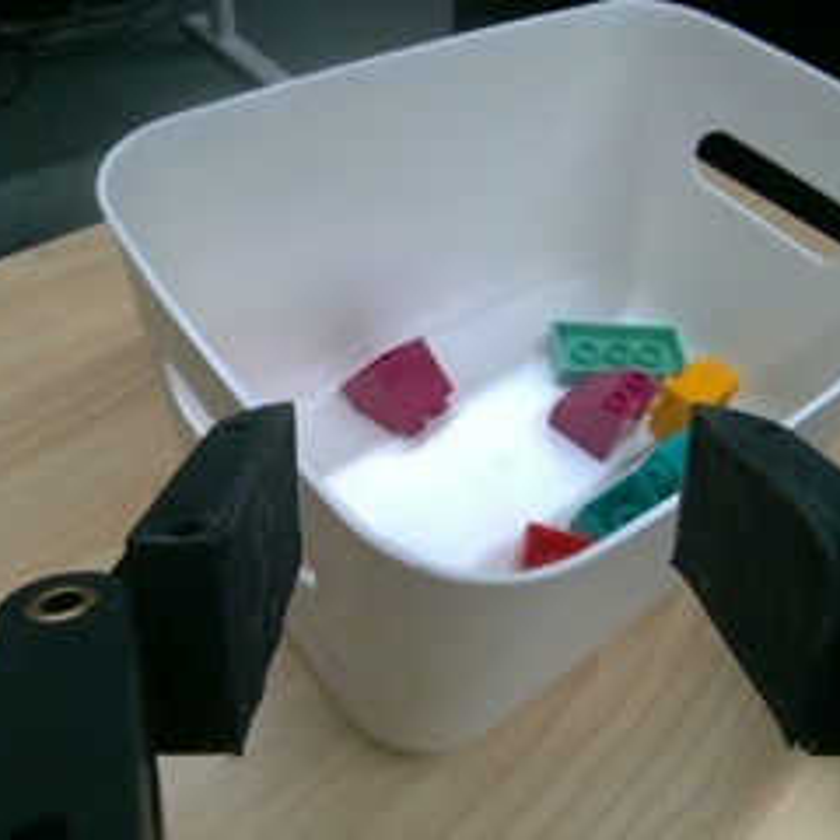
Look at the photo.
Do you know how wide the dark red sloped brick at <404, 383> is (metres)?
0.040 metres

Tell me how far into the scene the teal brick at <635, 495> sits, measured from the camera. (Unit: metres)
0.300 metres

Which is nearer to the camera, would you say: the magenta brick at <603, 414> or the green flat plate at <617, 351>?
The magenta brick

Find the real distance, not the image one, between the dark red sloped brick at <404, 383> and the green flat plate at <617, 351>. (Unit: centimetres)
11.5 centimetres

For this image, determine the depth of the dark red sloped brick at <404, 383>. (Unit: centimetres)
33.0 centimetres

